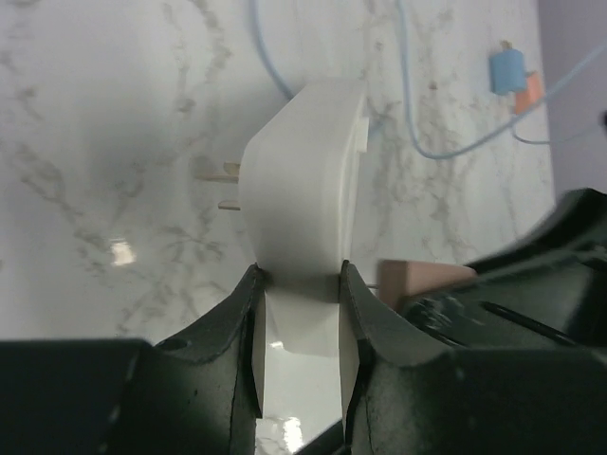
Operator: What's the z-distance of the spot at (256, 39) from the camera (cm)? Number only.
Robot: 20.5
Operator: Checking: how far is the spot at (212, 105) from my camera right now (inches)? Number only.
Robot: 7.3
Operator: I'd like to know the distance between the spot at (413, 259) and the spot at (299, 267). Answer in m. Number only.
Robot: 0.199
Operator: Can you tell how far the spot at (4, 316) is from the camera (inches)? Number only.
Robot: 5.0
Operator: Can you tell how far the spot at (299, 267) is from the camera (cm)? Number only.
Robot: 12.9
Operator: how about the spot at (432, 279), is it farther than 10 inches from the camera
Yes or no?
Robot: No
